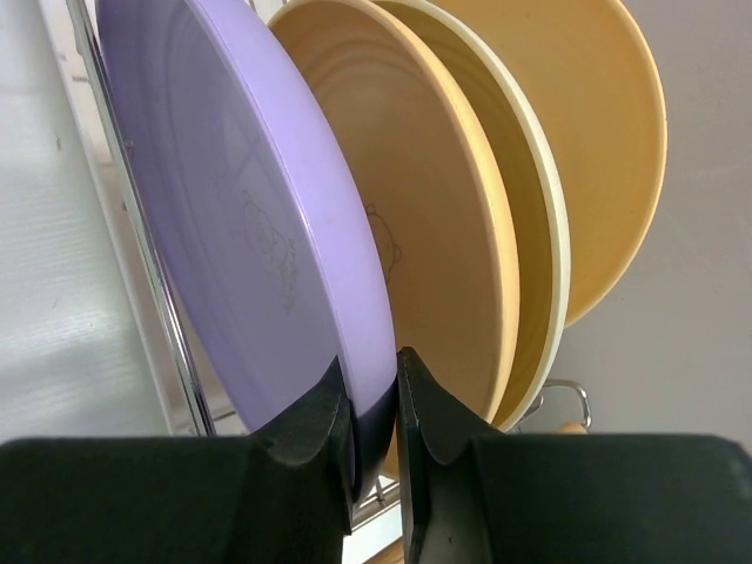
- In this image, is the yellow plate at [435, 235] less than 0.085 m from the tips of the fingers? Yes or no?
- yes
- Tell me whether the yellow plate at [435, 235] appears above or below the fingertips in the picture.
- above
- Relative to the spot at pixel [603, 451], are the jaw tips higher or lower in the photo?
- higher
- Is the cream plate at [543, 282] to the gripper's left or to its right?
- right
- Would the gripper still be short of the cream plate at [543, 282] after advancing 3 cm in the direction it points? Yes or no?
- no
